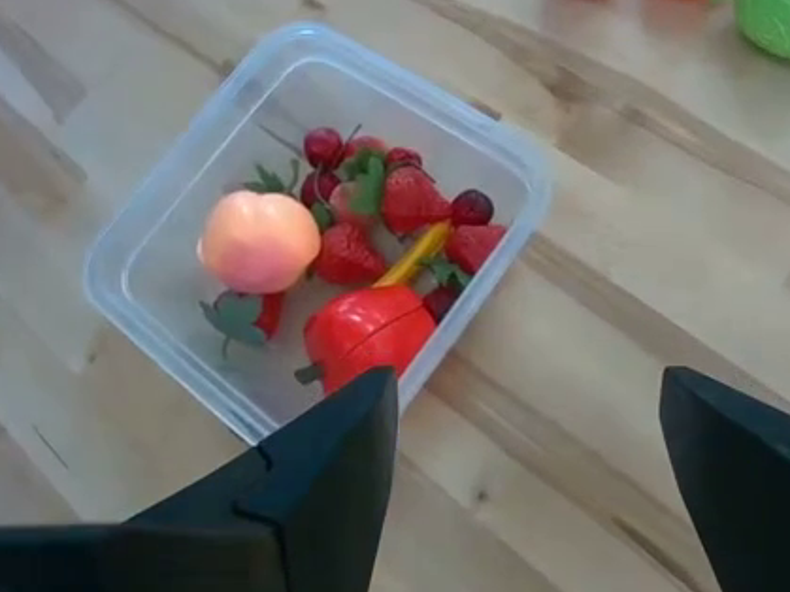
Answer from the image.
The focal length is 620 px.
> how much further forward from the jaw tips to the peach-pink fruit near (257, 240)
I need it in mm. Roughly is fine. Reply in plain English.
The gripper's remaining advance to be level with the peach-pink fruit near (257, 240) is 172 millimetres.
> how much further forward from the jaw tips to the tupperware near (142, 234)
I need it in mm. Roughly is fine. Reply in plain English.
The gripper's remaining advance to be level with the tupperware near (142, 234) is 188 millimetres.
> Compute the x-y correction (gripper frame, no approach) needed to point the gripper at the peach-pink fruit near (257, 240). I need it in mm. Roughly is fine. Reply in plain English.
Aligning the claw with the peach-pink fruit near (257, 240) in gripper coordinates takes 115 millimetres to the left and 21 millimetres down.
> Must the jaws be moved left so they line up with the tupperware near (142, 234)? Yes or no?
yes
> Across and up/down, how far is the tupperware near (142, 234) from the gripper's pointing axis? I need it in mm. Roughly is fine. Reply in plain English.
The in-plane displacement from the gripper axis to the tupperware near (142, 234) amounts to 177 millimetres to the left and 23 millimetres down.
